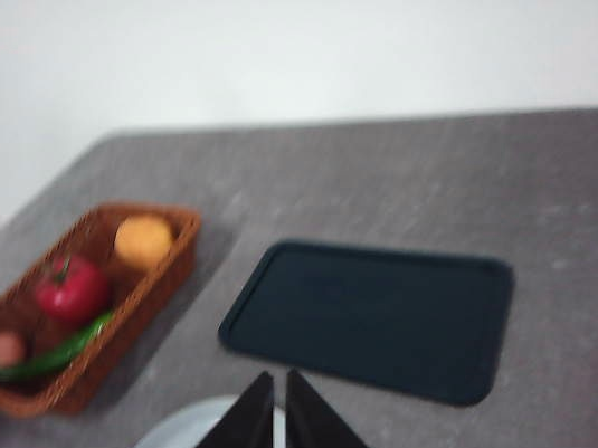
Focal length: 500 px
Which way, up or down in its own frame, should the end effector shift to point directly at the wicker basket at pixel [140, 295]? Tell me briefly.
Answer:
Go down.
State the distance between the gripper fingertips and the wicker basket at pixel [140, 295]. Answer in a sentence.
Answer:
The gap from the gripper tips to the wicker basket at pixel [140, 295] is around 42.7cm.
